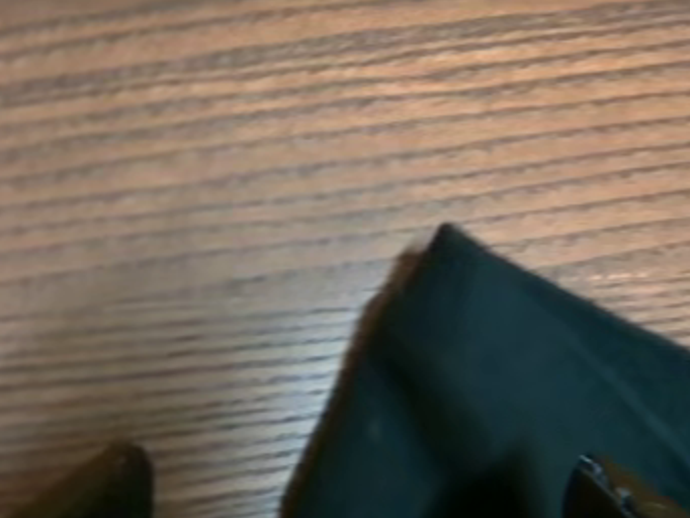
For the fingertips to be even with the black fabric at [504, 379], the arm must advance 0.04 metres.
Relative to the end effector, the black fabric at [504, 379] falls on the right.
